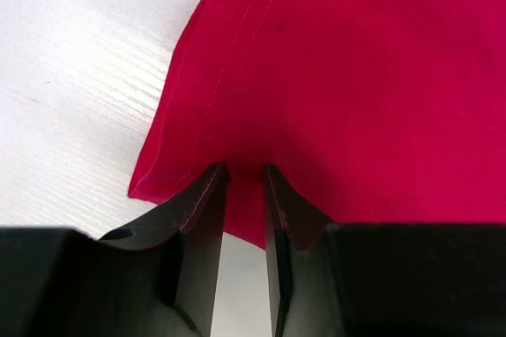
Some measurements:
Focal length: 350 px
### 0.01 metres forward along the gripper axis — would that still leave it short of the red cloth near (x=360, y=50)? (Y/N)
Y.

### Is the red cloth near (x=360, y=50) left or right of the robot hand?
Right.

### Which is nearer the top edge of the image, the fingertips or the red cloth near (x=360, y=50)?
The red cloth near (x=360, y=50).

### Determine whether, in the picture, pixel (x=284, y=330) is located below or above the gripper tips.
Below.

